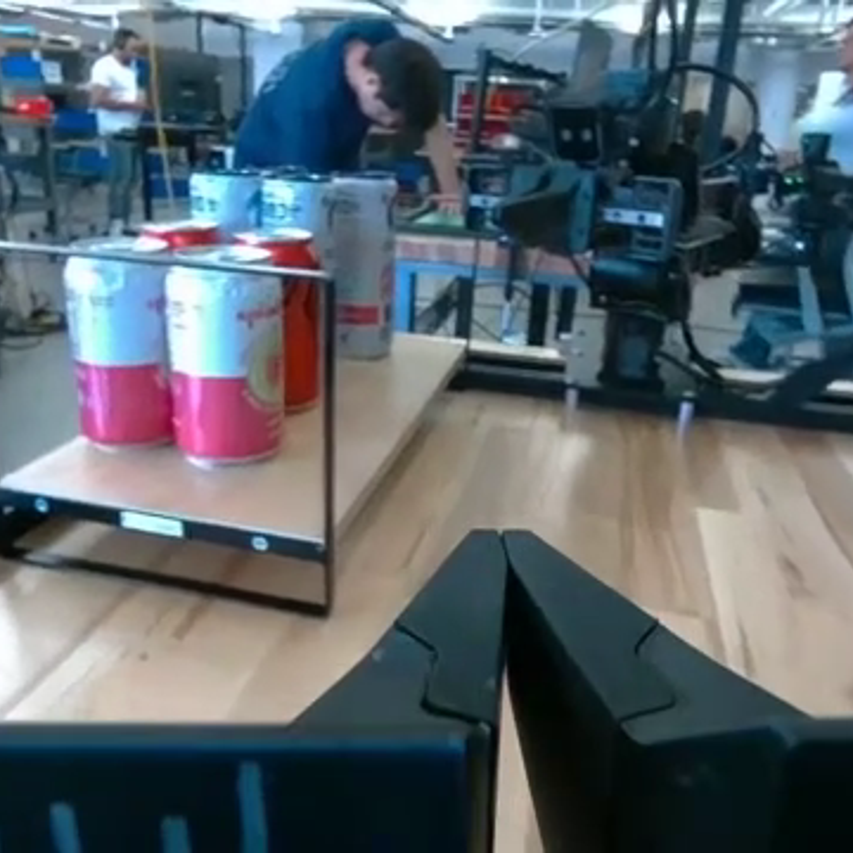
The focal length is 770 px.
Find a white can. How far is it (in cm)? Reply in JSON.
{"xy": [363, 249], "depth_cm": 64.9}
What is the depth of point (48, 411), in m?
2.990
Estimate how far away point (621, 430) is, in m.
0.689
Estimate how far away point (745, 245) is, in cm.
85.2
